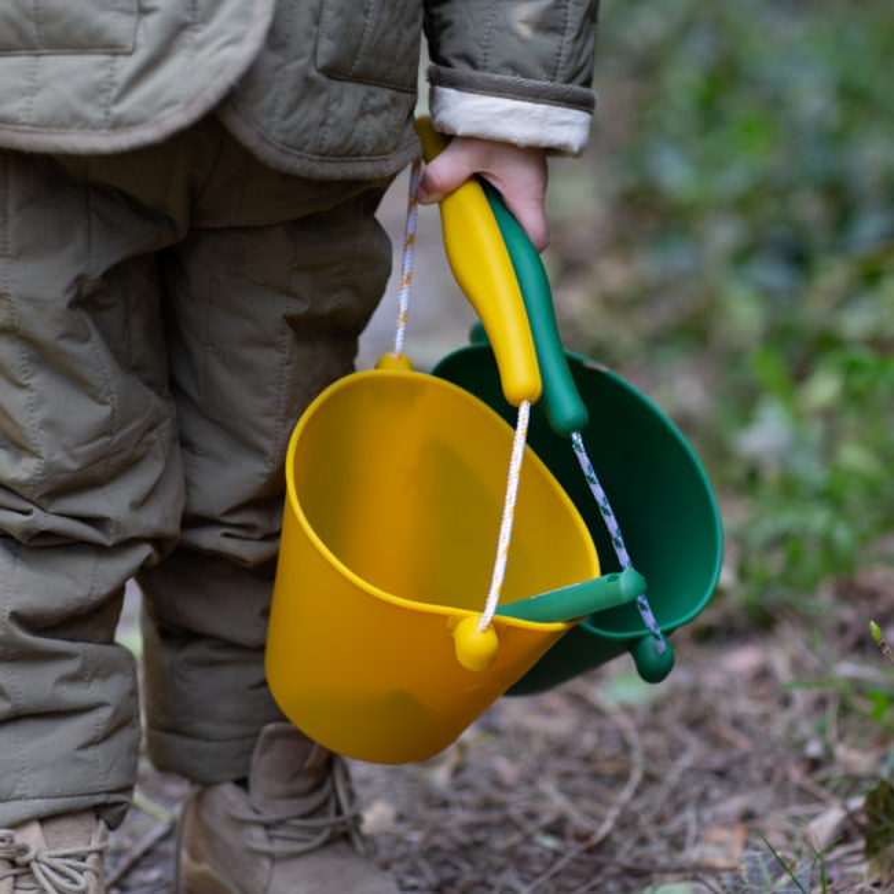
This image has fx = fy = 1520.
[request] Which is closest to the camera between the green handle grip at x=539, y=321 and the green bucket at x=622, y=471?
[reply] green handle grip
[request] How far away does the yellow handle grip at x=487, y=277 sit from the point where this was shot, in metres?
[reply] 0.701
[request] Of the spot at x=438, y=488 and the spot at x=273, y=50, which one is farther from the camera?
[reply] spot at x=438, y=488
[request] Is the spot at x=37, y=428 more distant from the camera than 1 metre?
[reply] nope
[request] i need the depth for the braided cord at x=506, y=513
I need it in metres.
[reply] 0.667
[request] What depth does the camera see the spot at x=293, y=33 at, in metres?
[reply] 0.630
